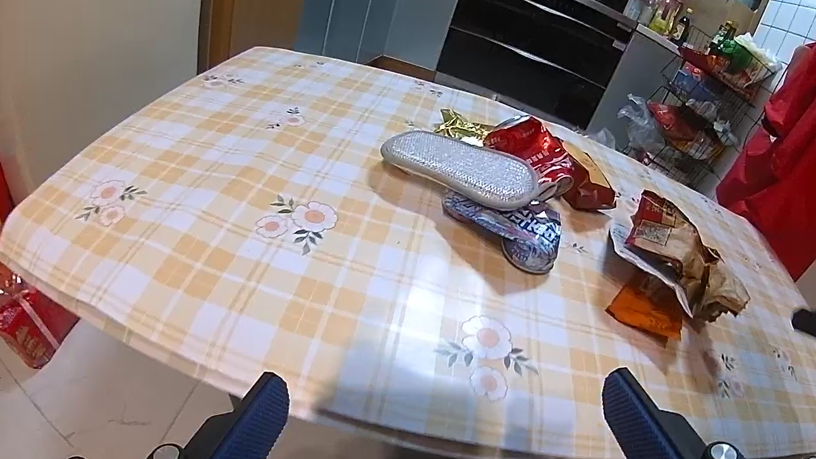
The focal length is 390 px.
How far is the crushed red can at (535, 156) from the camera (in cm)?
42.4
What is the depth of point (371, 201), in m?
0.348
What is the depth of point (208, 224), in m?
0.271
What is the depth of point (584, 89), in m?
1.861
